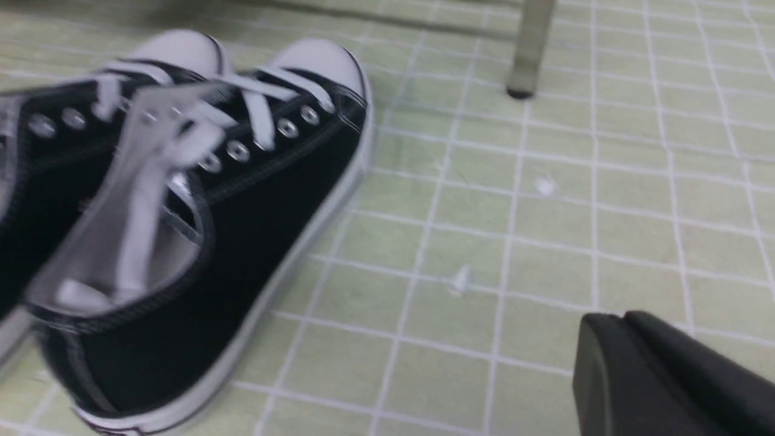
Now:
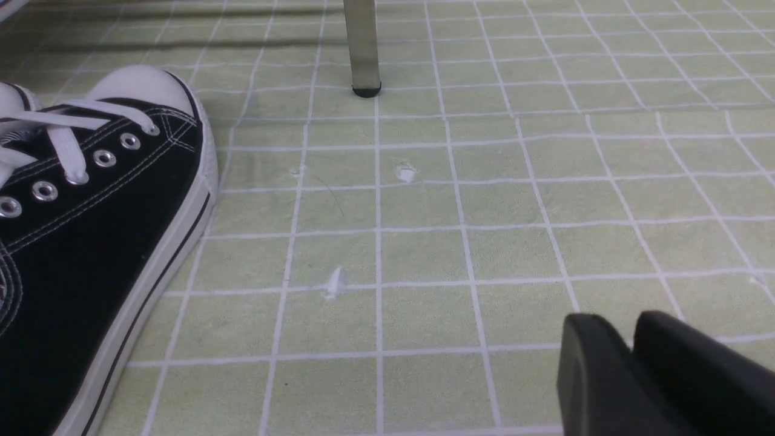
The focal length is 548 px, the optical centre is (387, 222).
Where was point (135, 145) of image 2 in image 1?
[314, 120]
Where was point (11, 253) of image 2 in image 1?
[209, 204]
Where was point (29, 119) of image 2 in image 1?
[232, 82]
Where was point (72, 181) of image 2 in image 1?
[261, 147]
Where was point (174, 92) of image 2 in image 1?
[350, 72]
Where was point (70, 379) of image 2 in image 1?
[236, 318]
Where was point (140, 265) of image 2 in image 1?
[299, 228]
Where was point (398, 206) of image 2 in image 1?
[533, 218]
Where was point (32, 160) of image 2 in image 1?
[233, 122]
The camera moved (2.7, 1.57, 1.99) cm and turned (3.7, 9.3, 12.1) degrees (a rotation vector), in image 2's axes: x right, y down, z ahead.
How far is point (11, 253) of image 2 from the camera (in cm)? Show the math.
Match in image 1: (209, 204)
Lens distortion: small
With the camera's turn undone = (209, 204) rotated by (-3.7, -9.3, -12.1) degrees = (108, 289)
Shift in x = 108 - 11 = 97 px
Pixels from centre = 108 - 387 = -279 px
Depth = (focal length * move right - pixels from centre * move ahead) / shift = (548 * 2.7 - (-279) * 1.99) / 97 = (1479.6 - (-555.21)) / 97 = 2034.81 / 97 = 21.0 cm
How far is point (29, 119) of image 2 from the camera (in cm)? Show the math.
Match in image 1: (232, 82)
Lens distortion: small
With the camera's turn undone = (232, 82) rotated by (-3.7, -9.3, -12.1) degrees = (109, 158)
Shift in x = 109 - 29 = 80 px
Pixels from centre = 109 - 387 = -278 px
Depth = (focal length * move right - pixels from centre * move ahead) / shift = (548 * 2.7 - (-278) * 1.99) / 80 = (1479.6 - (-553.22)) / 80 = 2032.82 / 80 = 25.4 cm
